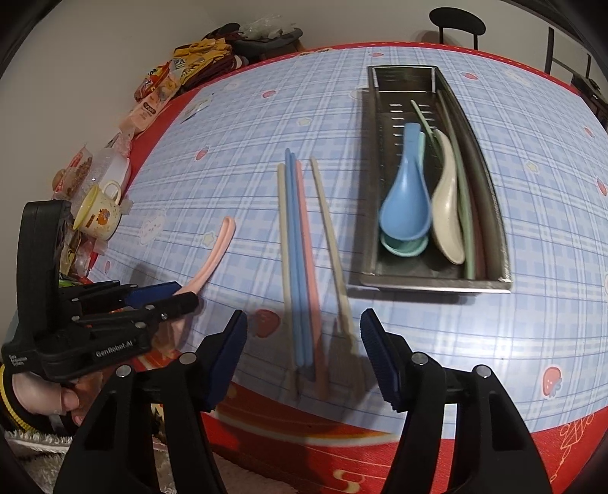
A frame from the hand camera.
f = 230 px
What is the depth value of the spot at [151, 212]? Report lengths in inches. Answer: 12.5 in
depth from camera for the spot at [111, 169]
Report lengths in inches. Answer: 14.2 in
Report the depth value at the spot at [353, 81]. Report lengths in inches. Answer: 11.2 in
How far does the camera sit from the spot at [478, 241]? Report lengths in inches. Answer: 5.3 in
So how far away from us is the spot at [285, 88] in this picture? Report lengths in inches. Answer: 13.1 in
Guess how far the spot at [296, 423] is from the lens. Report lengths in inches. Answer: 5.6 in
